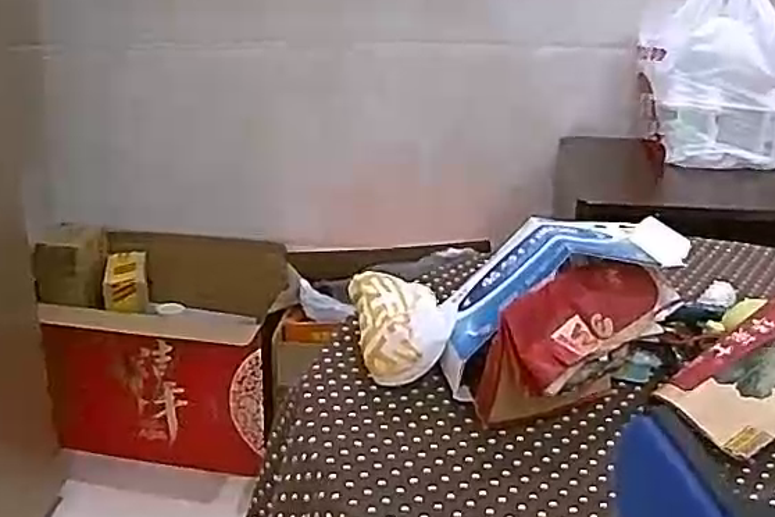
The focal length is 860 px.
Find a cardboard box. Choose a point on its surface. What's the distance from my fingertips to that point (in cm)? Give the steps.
Where the fingertips would meet: pixel (267, 409), depth: about 13.1 cm
Cardboard box: pixel (160, 388), depth: about 154.8 cm
Ahead = object depth - fingertip depth = 154.8 - 13.1 = 141.7 cm
Right of the fingertips: about -20.0 cm
Down from the fingertips: about 33.9 cm
Distance = sqrt(ahead^2 + right^2 + down^2) = sqrt(141.7^2 + (-20.0)^2 + 33.9^2) = 147.1 cm
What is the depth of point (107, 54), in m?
1.644
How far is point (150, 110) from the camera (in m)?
1.655
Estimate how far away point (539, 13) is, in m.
1.424
